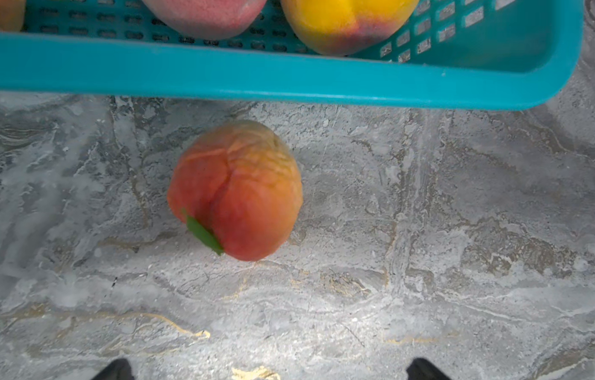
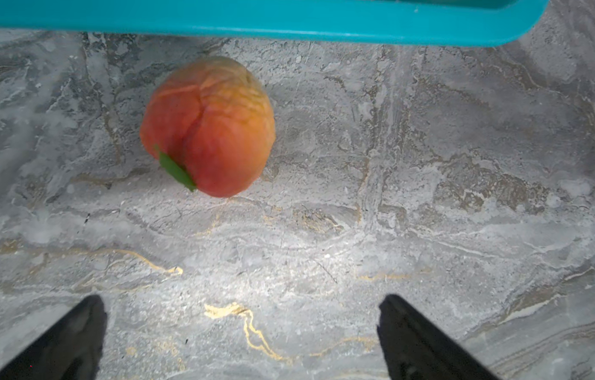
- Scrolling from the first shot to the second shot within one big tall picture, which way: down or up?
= down
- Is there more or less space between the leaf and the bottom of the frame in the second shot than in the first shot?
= more
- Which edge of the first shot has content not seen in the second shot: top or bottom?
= top
